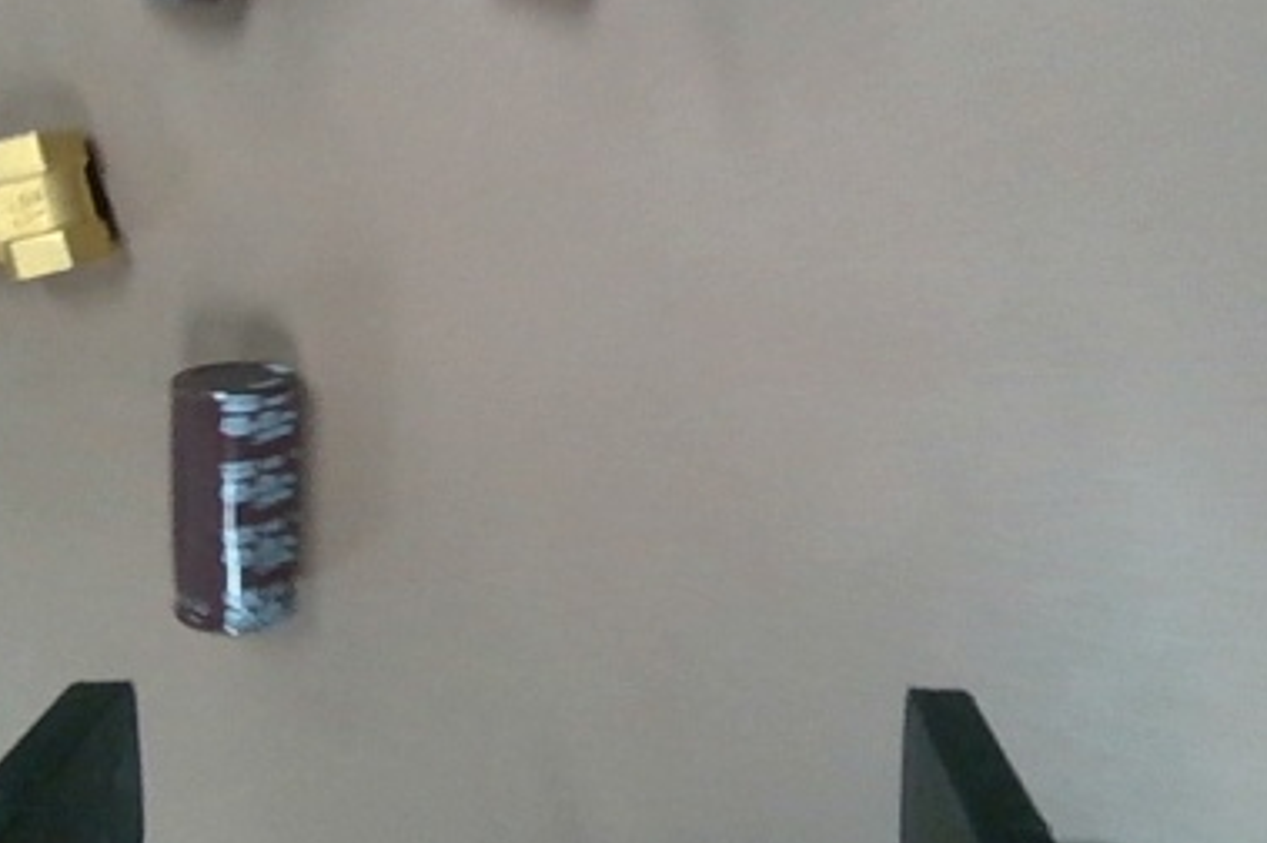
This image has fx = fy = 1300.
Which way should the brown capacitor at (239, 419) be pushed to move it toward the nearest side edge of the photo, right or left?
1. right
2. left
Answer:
2.
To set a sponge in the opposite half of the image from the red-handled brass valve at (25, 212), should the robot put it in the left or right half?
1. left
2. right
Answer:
2.
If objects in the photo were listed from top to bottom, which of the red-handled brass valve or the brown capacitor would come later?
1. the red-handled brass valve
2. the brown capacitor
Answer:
2.
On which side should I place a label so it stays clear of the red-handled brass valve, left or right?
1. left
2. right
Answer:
2.
